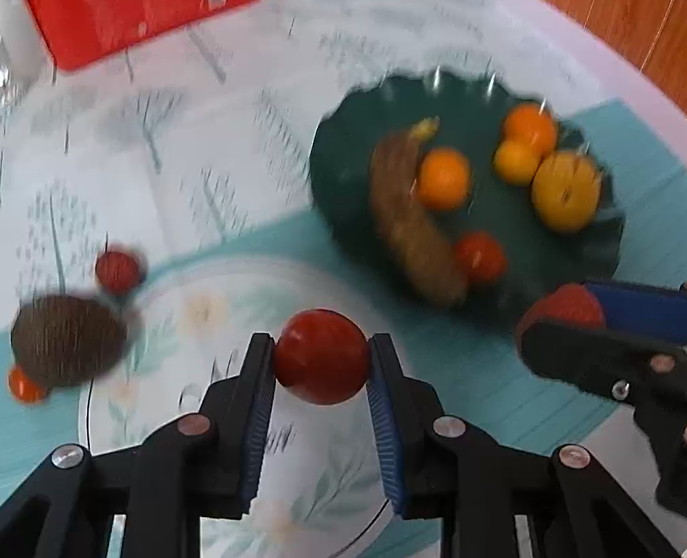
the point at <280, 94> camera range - 13.9 inches
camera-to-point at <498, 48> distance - 16.2 inches
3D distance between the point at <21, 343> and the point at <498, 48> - 20.6 inches
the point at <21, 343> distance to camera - 6.9 inches
